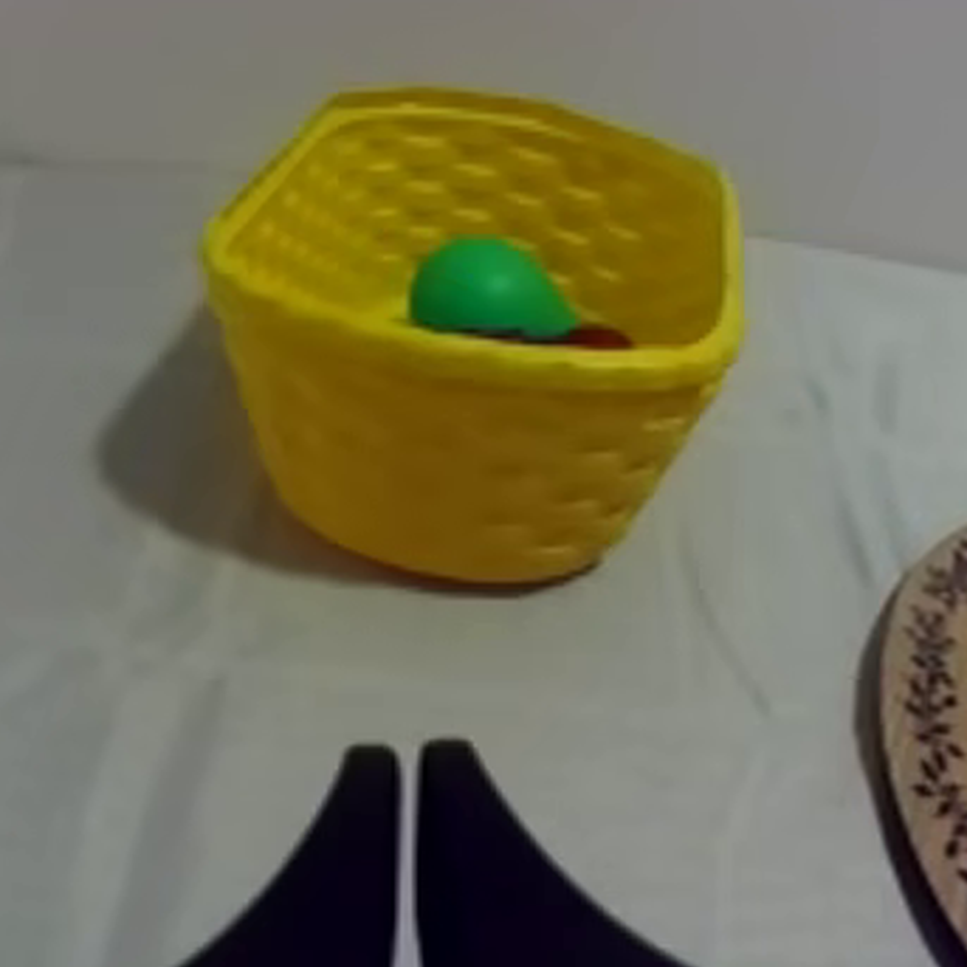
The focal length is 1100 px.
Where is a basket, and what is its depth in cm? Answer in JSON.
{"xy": [480, 424], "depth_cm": 32.9}
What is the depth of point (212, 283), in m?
0.342
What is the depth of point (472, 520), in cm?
36.1
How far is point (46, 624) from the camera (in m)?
0.365
